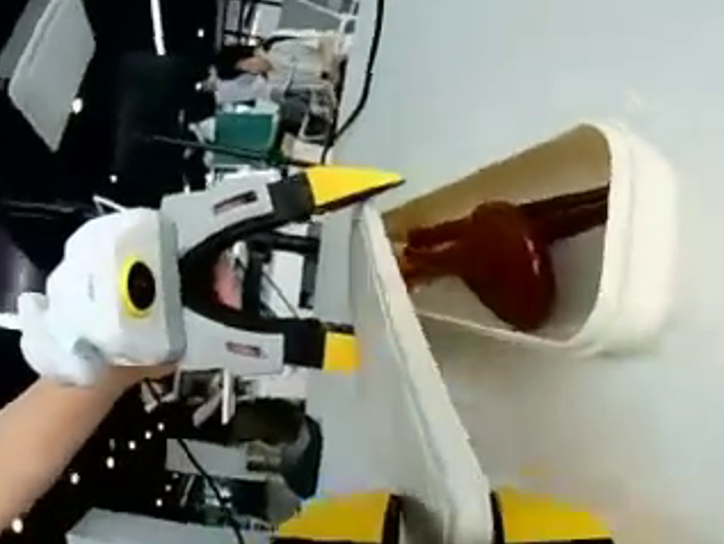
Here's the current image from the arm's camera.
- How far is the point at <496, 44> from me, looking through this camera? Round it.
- 9 in
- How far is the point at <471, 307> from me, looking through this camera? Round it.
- 9 in
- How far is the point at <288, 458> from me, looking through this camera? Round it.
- 21 in
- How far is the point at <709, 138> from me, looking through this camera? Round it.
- 4 in
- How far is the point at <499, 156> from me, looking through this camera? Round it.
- 9 in
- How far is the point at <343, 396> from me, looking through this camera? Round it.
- 18 in
